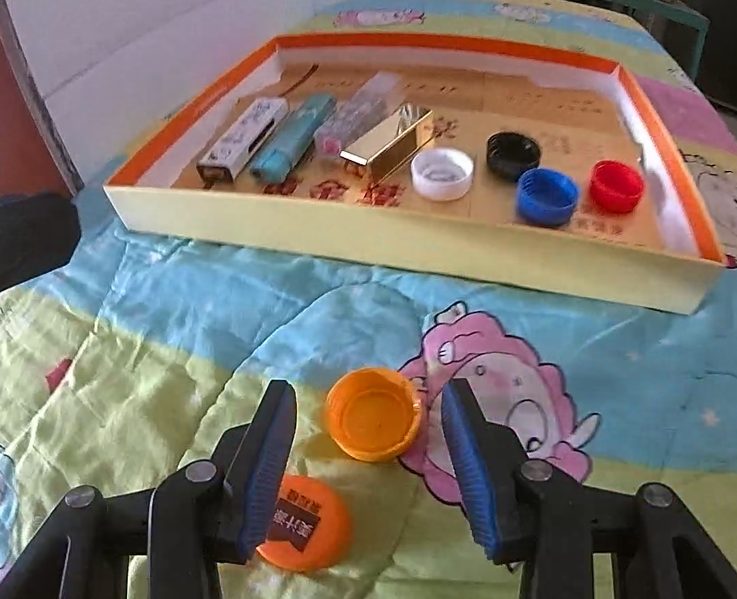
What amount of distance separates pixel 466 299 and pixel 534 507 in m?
0.105

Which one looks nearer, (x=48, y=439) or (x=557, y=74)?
(x=48, y=439)

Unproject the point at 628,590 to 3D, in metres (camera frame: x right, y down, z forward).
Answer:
(0.046, 0.053, 0.051)

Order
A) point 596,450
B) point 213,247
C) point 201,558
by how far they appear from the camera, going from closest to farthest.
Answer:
point 201,558 < point 596,450 < point 213,247

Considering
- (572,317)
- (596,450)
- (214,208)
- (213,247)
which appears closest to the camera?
(596,450)

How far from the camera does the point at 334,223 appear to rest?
0.166 m

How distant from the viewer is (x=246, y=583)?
0.347ft

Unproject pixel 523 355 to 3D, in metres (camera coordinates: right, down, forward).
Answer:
(0.057, 0.021, 0.147)

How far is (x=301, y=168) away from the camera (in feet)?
0.754

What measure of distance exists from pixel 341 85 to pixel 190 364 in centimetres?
24.3

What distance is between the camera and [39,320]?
0.178 metres

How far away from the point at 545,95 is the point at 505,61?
0.154ft

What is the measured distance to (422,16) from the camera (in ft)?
1.451

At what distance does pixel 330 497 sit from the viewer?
4.43 inches

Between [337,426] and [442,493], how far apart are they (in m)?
0.040

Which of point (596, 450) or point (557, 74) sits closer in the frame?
point (596, 450)

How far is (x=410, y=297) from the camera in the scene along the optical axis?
0.555ft

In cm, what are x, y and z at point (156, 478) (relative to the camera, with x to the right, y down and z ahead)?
(-7.7, 6.6, 13.0)

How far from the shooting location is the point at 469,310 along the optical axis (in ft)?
0.531

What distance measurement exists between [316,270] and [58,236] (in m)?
0.113

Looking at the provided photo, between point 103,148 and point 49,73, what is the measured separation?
81mm

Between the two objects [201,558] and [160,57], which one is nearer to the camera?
[201,558]

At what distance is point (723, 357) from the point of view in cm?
13.4
